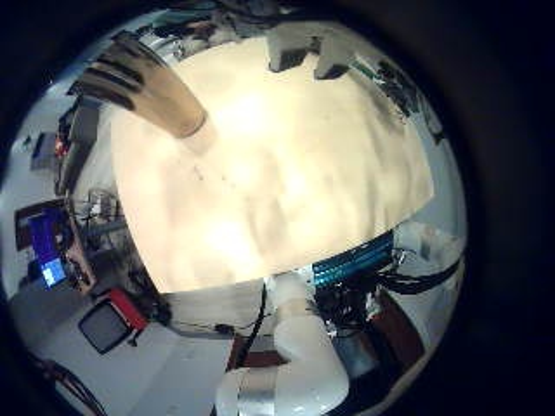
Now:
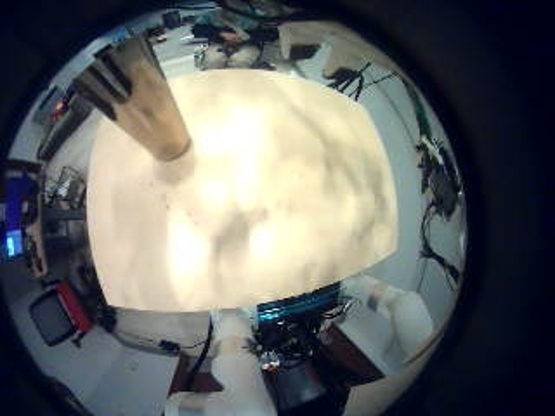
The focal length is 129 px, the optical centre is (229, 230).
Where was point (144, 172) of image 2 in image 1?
[170, 152]
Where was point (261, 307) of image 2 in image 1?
[316, 268]
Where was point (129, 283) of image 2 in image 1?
[177, 265]
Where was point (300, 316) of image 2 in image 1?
[356, 277]
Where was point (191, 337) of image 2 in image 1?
[244, 317]
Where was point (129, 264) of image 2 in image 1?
[174, 246]
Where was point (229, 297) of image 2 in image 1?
[282, 259]
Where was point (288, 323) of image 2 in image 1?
[345, 285]
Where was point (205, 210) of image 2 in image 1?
[239, 171]
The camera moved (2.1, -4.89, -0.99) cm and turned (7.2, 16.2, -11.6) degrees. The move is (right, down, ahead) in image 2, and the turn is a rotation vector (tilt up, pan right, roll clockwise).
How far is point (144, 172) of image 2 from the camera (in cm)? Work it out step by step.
Match in image 1: (170, 152)
Lens distortion: too large to triangulate
Depth by eye ≈ 27.1 cm
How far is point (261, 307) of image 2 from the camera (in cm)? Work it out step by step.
Match in image 1: (316, 268)
Lens distortion: too large to triangulate
Depth by eye ≈ 36.4 cm
